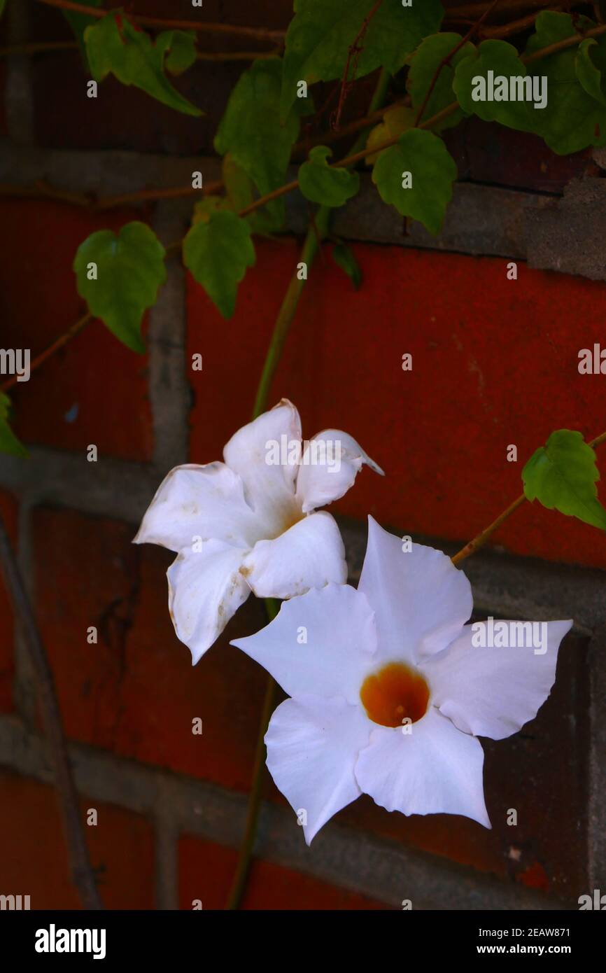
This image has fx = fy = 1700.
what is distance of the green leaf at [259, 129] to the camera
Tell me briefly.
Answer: Depth: 55.4 centimeters.
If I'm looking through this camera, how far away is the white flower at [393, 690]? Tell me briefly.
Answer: Close to 50.9 centimeters.
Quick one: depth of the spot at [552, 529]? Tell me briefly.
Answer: 55.5 centimeters, roughly.
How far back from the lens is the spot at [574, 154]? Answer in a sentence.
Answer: It's 52.4 centimeters away.
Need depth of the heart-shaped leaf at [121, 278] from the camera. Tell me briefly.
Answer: Around 56.0 centimeters.
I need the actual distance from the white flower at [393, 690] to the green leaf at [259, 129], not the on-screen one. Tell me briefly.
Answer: 18.8 centimeters or so.
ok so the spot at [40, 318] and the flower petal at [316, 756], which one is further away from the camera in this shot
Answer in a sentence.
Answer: The spot at [40, 318] is the more distant one.
